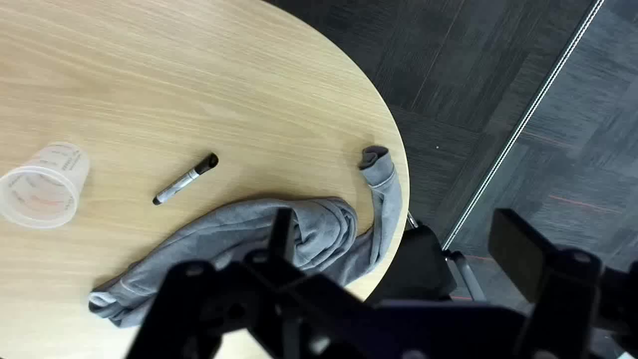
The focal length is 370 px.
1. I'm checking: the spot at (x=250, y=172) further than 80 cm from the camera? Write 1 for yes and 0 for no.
0
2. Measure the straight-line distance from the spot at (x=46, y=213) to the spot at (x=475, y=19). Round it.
154 cm
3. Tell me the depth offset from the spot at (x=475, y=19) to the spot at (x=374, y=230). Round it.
-68 cm
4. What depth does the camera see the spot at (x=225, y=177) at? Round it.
65 cm
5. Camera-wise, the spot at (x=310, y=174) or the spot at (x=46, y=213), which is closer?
The spot at (x=46, y=213)
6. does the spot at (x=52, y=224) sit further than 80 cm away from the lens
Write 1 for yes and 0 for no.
0
